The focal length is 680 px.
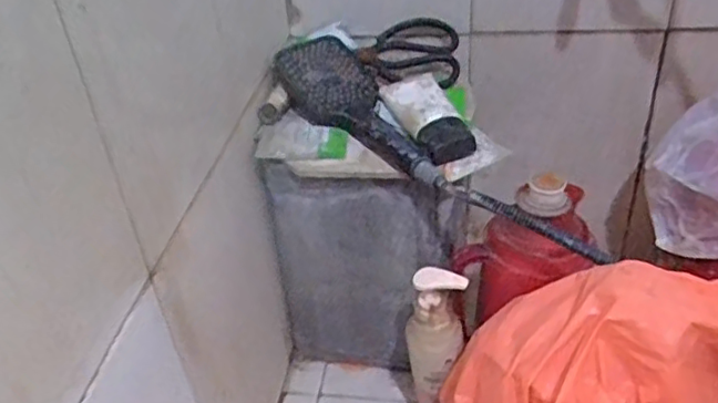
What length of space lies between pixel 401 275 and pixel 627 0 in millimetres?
435

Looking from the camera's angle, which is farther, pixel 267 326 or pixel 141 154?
pixel 267 326

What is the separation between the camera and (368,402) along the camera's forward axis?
2.941 ft

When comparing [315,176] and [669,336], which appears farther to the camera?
[315,176]

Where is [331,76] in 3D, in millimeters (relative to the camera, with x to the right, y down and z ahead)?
(-32, -147, 801)

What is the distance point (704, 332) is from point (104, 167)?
0.46m

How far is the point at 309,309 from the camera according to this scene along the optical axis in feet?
2.95

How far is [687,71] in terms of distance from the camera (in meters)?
0.86

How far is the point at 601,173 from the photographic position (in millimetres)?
971

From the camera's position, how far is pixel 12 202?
380mm

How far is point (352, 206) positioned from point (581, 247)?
0.27m

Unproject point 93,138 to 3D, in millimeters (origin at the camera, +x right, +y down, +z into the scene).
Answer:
(-181, -43, 463)

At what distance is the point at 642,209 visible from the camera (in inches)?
36.81

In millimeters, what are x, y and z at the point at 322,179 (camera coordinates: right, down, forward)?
(-40, -24, 752)

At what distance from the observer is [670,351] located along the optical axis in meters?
0.50

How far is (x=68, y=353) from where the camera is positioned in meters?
0.43

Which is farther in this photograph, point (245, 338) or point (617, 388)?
point (245, 338)

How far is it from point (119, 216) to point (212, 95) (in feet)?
0.67

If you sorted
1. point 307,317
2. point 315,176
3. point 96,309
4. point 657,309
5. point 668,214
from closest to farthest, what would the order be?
1. point 96,309
2. point 657,309
3. point 315,176
4. point 668,214
5. point 307,317

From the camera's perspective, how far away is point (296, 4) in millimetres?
897

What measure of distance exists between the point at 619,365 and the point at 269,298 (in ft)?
1.51

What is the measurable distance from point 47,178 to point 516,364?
1.310 ft

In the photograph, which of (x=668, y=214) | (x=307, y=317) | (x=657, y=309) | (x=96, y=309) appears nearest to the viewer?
(x=96, y=309)
